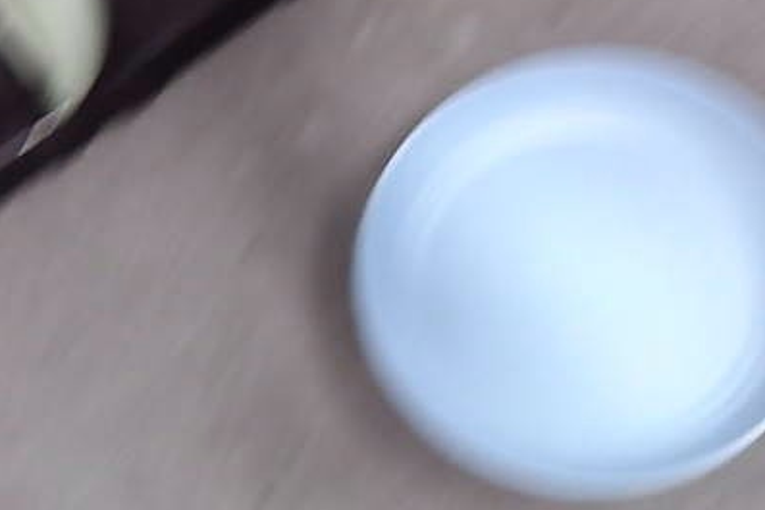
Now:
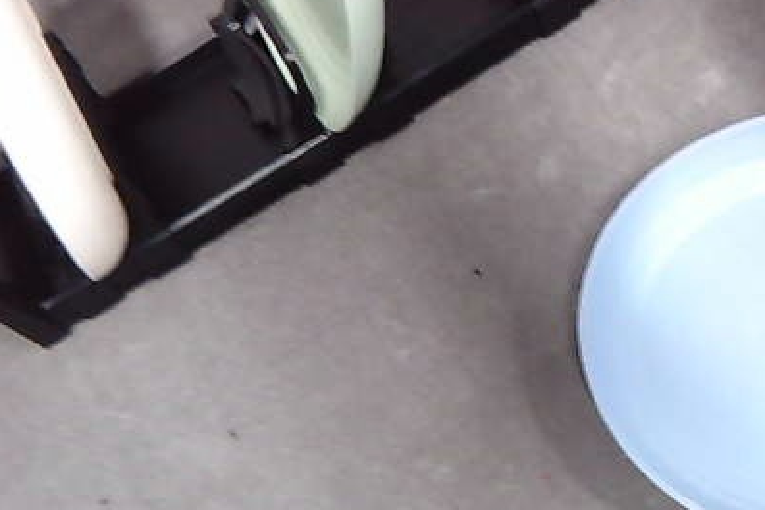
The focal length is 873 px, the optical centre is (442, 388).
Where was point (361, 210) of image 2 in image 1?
[116, 194]
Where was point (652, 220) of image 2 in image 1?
[420, 178]
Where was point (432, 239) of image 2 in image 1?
[198, 219]
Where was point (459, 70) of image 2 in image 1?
[204, 35]
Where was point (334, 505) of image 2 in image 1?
out of view
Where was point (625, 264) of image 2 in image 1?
[399, 226]
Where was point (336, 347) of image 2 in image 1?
[106, 345]
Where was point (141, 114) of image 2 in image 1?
out of view
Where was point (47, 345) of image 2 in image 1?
out of view
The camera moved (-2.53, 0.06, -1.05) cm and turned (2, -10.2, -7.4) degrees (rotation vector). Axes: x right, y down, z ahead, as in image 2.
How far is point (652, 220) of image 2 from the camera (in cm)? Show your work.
Same point in image 1: (420, 178)
Lens distortion: small
Without the rotation = (420, 178) rotated by (-2, 10.2, 7.4) degrees = (601, 216)
Parallax in x = 601 − 652 = -51 px
Pixels from centre = 601 − 442 = 159 px
Depth = (focal length × move right − pixels from centre × move ahead) / parallax = (873 × (-2.53) − 159 × (-1.05)) / (-51) = (-2208.69 − (-166.95)) / (-51) = -2041.74 / (-51) = 40.0 cm
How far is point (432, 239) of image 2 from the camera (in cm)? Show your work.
Same point in image 1: (198, 219)
Lens distortion: small
Without the rotation = (198, 219) rotated by (-2, 10.2, 7.4) degrees = (381, 236)
Parallax in x = 381 − 432 = -51 px
Pixels from centre = 381 − 442 = -61 px
Depth = (focal length × move right − pixels from centre × move ahead) / parallax = (873 × (-2.53) − (-61) × (-1.05)) / (-51) = (-2208.69 − 64.05) / (-51) = -2272.74 / (-51) = 44.6 cm
